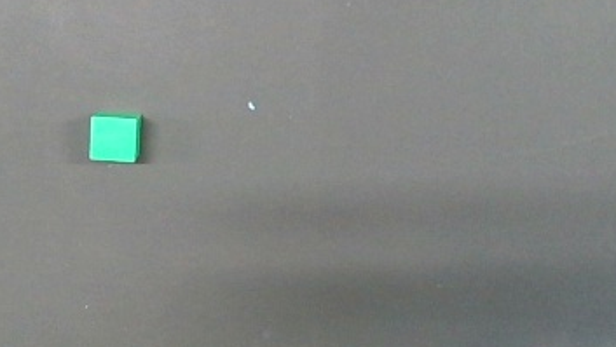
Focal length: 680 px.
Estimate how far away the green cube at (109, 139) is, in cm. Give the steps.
Actual size ≈ 4.4 cm
Edge pixels: (88, 139), (142, 139)
Size in pixels = 142 - 88 = 54 px
Depth = focal length * actual size / size in pixels = 680 * 4.4 / 54 = 55.4 cm
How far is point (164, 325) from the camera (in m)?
0.589
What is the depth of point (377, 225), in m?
0.582
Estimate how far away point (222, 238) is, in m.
0.580
